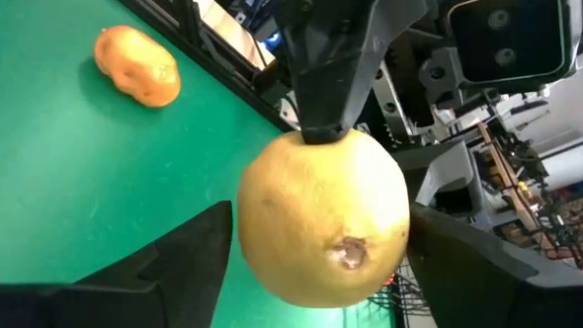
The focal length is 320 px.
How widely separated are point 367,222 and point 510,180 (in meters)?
3.83

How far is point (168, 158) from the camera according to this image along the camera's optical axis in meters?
0.36

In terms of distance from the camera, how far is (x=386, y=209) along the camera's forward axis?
0.269ft

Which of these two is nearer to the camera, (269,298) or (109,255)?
(109,255)

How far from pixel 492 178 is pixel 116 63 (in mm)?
3990

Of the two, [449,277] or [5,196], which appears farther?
[5,196]

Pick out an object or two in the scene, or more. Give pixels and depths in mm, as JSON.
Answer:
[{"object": "fruit", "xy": [323, 220], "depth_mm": 79}]

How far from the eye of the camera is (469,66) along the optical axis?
0.16m

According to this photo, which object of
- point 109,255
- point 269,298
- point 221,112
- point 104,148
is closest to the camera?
point 109,255

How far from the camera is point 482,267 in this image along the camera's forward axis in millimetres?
67

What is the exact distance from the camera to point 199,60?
0.47 metres

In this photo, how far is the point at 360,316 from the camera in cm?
48.4

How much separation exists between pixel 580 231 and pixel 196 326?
4.78 m

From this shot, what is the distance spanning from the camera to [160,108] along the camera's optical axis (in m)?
0.39

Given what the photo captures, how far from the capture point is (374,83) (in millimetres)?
157

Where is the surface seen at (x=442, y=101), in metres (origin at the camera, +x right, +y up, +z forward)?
(0.078, 0.032, 0.164)

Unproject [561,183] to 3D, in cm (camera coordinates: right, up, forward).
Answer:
(351.4, -25.0, 408.1)

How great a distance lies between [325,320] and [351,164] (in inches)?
15.88
